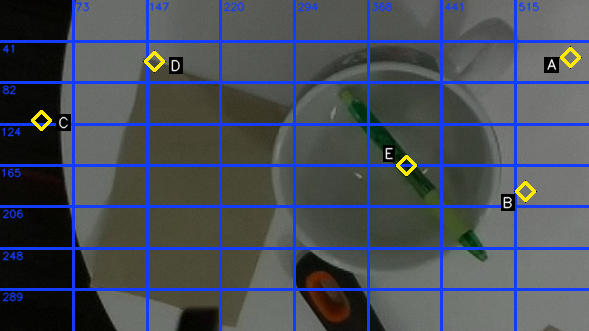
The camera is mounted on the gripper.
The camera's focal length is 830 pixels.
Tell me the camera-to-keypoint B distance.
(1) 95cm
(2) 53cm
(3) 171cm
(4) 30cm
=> 2
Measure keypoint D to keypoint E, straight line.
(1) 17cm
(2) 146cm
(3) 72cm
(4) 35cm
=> 1
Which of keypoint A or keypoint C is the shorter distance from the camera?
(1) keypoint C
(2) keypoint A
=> 2
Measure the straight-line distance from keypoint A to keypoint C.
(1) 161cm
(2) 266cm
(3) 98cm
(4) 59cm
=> 3
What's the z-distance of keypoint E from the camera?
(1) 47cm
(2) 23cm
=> 1
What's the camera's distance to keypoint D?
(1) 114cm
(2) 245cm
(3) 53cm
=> 3
